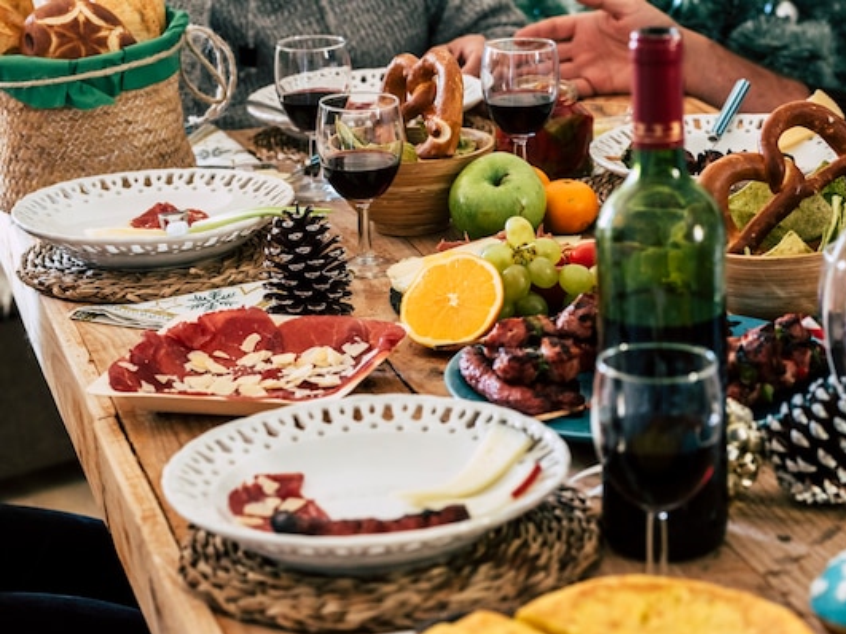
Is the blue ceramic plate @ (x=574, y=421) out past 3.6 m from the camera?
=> no
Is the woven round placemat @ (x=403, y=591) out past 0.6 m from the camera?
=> yes
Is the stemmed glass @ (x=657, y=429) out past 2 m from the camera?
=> no
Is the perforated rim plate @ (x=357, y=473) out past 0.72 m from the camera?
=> yes
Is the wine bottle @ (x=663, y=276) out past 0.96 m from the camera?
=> yes
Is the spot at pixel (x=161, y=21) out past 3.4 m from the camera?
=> no
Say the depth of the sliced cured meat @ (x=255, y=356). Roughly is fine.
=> Estimated at 1.6 m.
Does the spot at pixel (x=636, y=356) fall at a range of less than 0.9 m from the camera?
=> no
